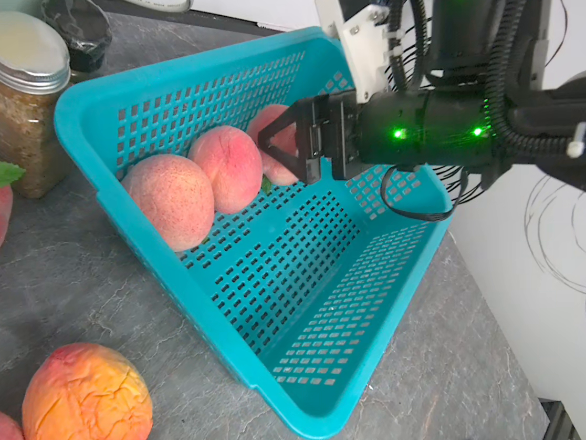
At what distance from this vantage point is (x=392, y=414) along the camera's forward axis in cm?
38.4

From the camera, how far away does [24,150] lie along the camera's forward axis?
228 mm

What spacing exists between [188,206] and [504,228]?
1.871 ft

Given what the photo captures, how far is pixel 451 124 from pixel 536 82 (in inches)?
2.07

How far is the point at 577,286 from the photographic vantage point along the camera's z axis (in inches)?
22.27

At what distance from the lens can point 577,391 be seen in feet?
1.92

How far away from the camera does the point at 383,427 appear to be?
0.37 meters

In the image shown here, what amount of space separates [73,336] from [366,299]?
24.9 centimetres

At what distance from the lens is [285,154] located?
0.35 meters

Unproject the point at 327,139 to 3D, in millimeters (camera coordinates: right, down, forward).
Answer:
(28, -62, 308)

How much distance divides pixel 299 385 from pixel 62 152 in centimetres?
23.9

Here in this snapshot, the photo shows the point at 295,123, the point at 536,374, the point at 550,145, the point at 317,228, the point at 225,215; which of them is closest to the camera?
the point at 550,145

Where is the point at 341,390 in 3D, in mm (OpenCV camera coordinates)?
(33, 111, 235)

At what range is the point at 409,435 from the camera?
0.39 meters

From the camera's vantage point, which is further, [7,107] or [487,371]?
[487,371]

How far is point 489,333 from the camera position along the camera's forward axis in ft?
1.87

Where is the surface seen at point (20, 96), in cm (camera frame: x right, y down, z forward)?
(-15.9, -6.6, 20.7)

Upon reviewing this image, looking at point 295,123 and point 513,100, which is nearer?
point 513,100

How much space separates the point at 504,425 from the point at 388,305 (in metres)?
0.36

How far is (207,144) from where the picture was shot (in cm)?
32.2

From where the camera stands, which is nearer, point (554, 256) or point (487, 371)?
point (487, 371)

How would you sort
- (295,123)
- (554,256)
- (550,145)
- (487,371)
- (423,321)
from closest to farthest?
(550,145)
(295,123)
(423,321)
(487,371)
(554,256)

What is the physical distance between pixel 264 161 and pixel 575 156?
0.840 feet
